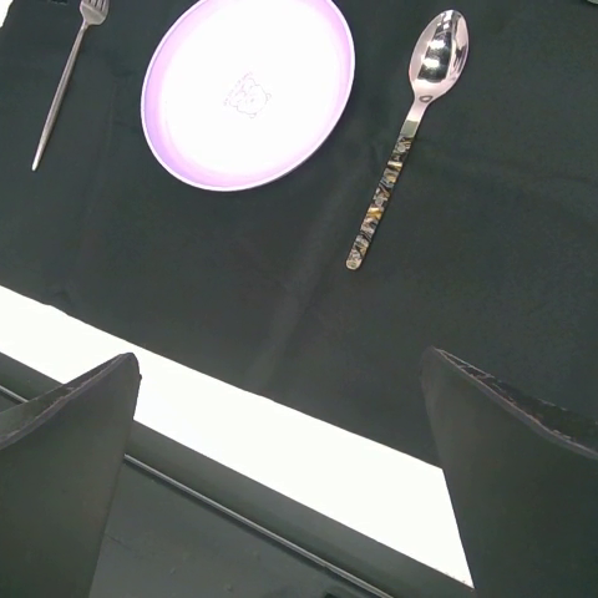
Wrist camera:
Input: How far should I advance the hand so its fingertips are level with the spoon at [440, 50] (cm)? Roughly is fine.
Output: 31 cm
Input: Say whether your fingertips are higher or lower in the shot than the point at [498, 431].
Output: Higher
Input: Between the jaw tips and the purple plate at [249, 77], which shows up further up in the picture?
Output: The purple plate at [249, 77]
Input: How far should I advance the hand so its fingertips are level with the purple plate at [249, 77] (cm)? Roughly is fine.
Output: 36 cm
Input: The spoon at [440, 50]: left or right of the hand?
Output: Right
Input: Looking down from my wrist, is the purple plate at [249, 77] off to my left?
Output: Yes
